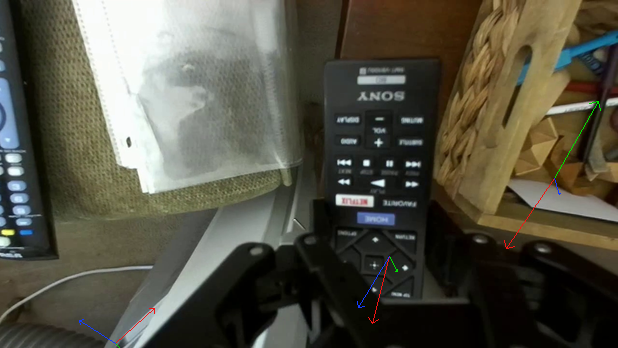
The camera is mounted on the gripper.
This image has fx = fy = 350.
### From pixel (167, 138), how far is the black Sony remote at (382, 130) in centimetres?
14.7 centimetres

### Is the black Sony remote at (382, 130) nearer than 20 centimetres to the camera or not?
yes

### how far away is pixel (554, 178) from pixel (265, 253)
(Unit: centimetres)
38.9 centimetres

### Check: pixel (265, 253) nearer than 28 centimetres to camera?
yes

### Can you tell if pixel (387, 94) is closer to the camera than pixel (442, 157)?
yes

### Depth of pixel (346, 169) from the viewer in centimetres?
14.7 centimetres

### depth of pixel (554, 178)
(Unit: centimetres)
38.5 centimetres

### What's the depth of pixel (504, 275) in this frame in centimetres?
9.7 centimetres

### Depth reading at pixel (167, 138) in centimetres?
22.5 centimetres

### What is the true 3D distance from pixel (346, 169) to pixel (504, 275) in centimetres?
7.0 centimetres

